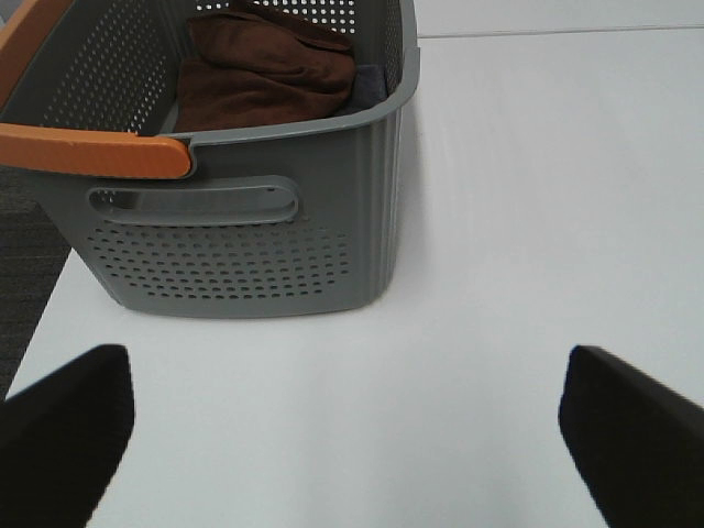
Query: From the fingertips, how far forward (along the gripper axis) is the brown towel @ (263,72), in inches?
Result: Approximately 17.3in.
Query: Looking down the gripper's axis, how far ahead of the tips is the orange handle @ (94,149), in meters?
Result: Still 0.159m.
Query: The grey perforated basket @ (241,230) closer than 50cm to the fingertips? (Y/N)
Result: Y
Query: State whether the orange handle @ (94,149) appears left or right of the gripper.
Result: Left, that's it.
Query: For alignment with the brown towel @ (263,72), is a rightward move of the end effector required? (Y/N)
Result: N
